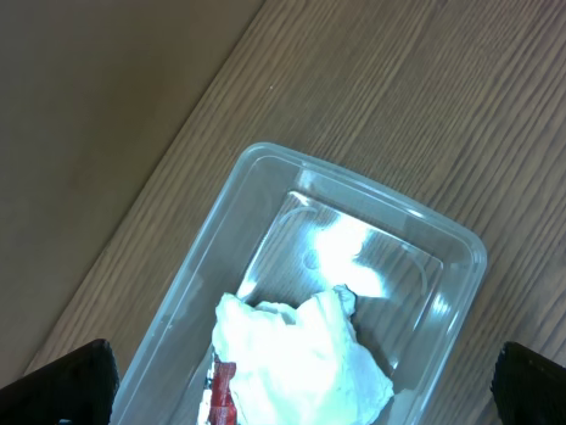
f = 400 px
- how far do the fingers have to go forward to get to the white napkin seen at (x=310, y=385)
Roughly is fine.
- 16 cm
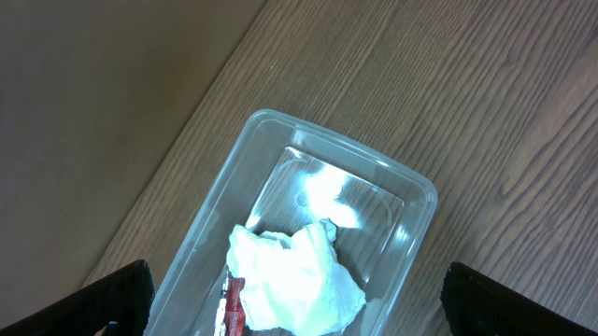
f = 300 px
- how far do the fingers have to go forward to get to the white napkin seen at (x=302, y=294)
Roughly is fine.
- 16 cm
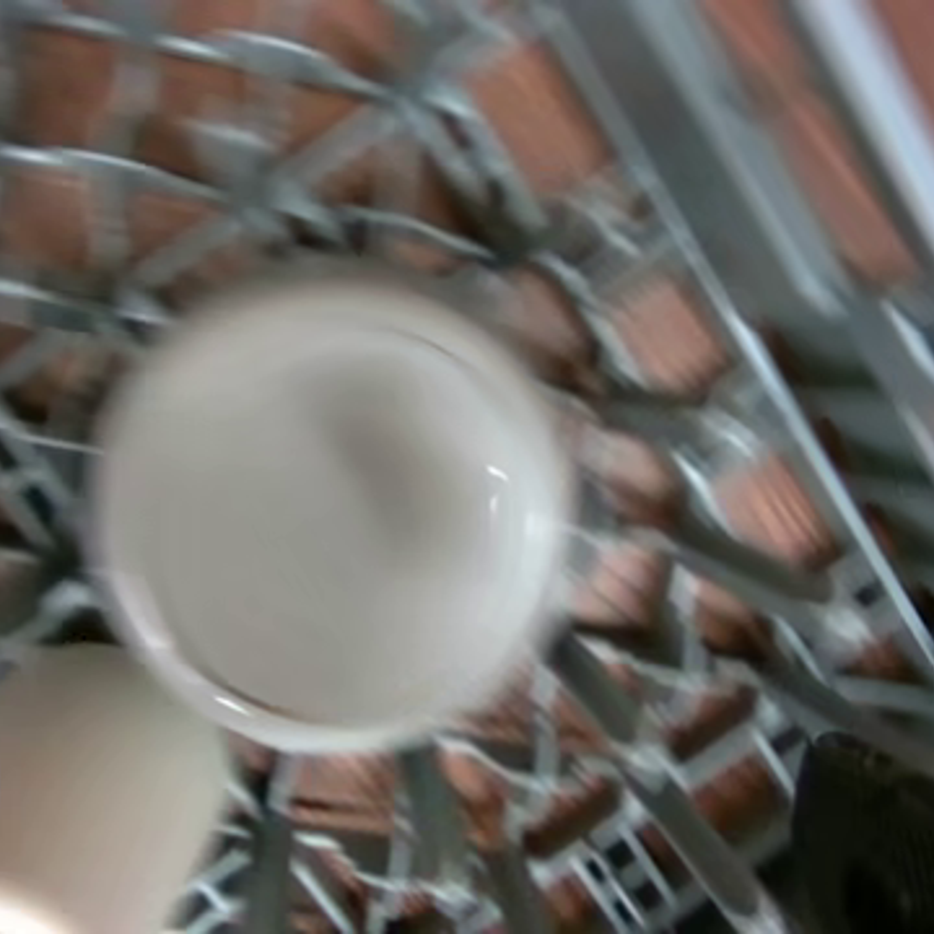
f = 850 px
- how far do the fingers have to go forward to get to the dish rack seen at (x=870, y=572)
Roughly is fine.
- 16 cm
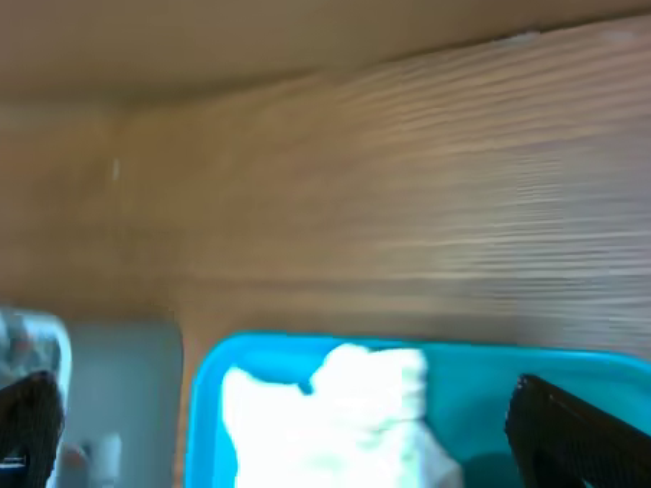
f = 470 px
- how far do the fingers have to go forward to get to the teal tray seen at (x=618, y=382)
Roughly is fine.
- 12 cm
